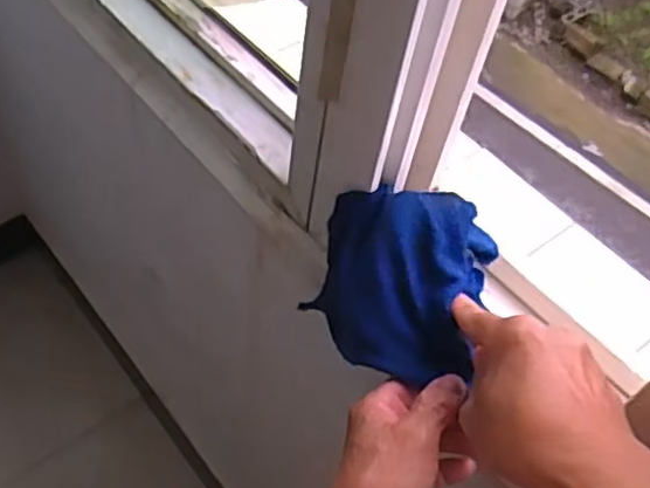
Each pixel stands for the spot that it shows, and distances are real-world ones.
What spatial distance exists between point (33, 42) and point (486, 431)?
0.735 meters

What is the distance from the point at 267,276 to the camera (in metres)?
0.631

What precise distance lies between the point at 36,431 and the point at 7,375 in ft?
0.387

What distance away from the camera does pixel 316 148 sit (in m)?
0.513

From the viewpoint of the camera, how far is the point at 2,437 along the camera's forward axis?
1.222 metres

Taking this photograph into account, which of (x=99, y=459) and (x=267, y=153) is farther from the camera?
(x=99, y=459)

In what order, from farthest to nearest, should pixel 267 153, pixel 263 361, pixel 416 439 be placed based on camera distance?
pixel 263 361
pixel 267 153
pixel 416 439

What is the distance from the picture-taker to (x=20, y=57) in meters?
0.944

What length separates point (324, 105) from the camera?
48.1 cm

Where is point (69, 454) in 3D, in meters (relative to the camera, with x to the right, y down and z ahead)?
(-0.453, 0.375, 1.253)

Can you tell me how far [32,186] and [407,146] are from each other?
0.953 m

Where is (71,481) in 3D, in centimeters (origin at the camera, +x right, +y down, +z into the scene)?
(-44.6, 42.0, 124.5)

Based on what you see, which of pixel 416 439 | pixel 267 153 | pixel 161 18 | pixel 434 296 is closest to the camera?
pixel 416 439

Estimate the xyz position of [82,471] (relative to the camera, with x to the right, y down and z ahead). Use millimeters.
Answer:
(-430, 404, 1255)

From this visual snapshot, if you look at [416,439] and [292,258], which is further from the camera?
[292,258]

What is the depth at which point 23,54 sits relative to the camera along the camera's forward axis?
922 mm

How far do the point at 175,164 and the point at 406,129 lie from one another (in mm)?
277

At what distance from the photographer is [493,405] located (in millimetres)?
359

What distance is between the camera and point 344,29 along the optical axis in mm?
425

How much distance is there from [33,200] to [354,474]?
3.557 feet

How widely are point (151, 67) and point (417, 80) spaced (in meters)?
0.313

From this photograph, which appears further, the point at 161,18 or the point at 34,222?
the point at 34,222

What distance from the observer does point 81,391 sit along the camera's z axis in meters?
1.293
